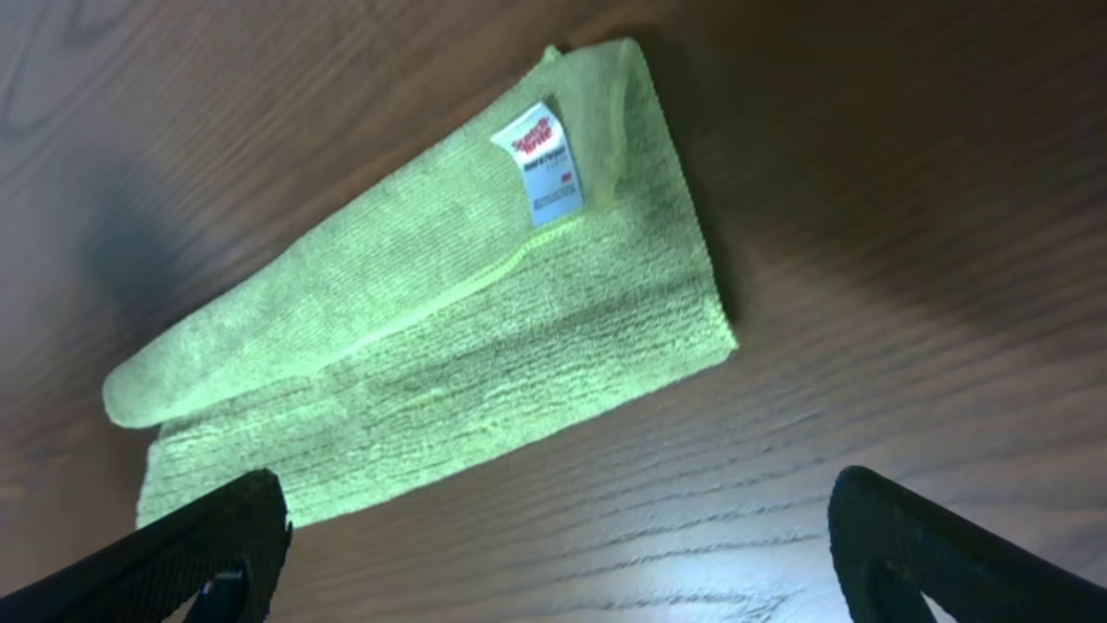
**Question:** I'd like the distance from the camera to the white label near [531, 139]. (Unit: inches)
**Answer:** 7.4

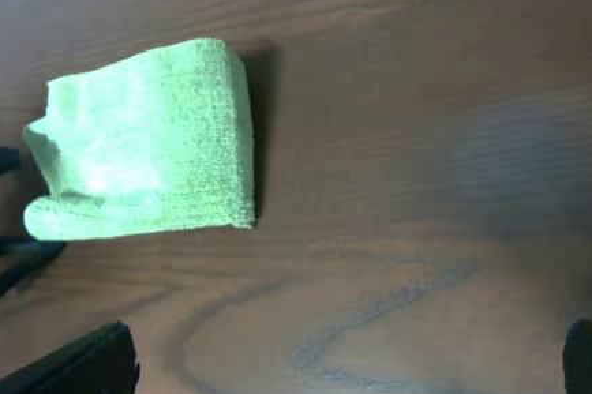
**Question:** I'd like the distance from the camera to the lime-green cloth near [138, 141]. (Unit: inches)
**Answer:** 11.3

